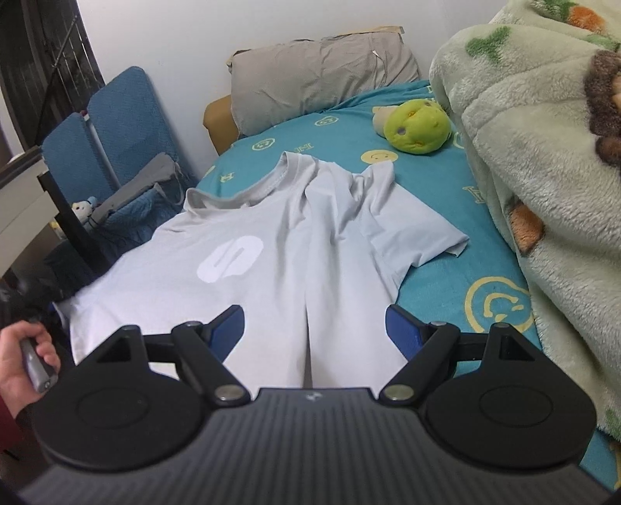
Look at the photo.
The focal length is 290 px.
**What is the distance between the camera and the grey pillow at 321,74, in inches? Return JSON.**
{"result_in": 33.2}

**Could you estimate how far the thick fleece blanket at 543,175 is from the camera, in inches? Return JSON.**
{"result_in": 5.2}

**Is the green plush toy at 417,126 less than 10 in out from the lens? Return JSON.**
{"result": false}

